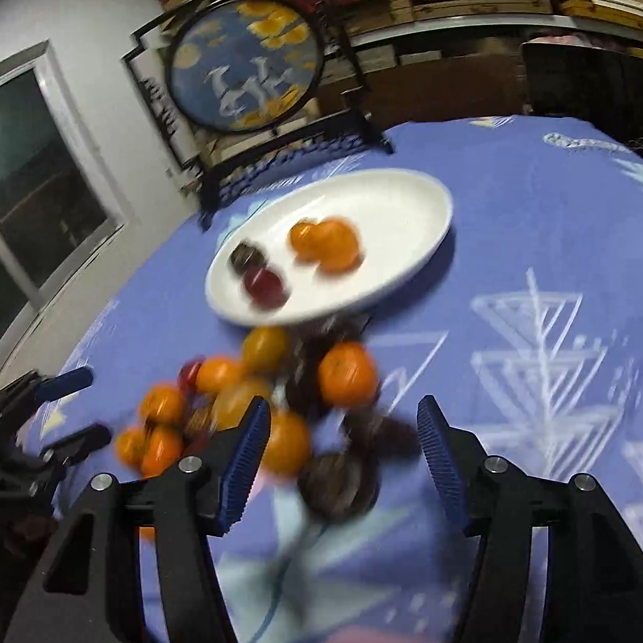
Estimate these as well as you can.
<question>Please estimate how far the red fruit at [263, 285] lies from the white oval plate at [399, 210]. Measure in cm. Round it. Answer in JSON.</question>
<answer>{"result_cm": 17}</answer>
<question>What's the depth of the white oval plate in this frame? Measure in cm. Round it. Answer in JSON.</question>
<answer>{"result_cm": 33}</answer>
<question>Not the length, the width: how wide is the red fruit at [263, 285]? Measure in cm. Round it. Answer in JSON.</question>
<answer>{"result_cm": 3}</answer>
